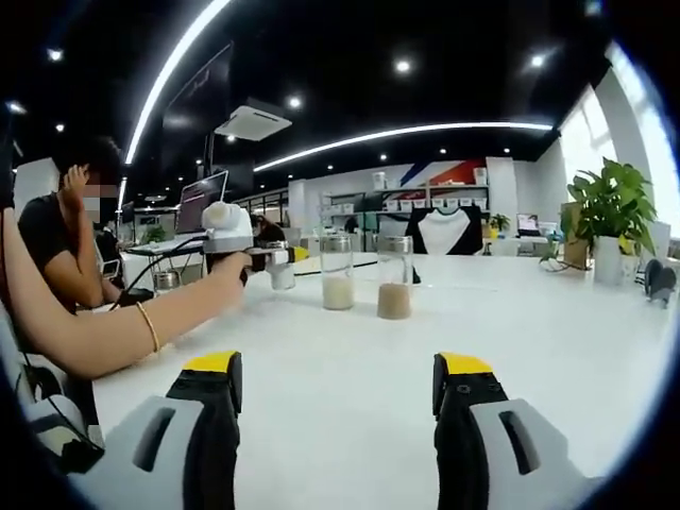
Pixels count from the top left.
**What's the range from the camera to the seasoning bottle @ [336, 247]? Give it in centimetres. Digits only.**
35.8

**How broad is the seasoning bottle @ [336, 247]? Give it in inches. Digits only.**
2.0

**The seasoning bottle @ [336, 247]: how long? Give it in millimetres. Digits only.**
122

